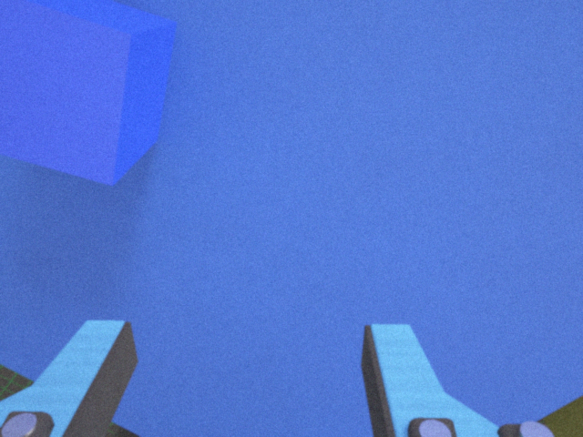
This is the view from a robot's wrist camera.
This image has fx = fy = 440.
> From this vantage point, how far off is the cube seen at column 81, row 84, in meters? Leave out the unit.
0.120
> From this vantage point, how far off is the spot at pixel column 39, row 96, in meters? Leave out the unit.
0.122
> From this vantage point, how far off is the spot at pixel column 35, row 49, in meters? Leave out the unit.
0.116
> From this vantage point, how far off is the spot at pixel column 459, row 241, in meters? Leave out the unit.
0.191
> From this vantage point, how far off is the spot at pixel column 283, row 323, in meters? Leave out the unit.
0.217
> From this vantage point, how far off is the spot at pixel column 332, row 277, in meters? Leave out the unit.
0.203
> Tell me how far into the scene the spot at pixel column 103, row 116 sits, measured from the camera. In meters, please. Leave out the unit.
0.124
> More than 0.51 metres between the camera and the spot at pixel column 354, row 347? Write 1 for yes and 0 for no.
0
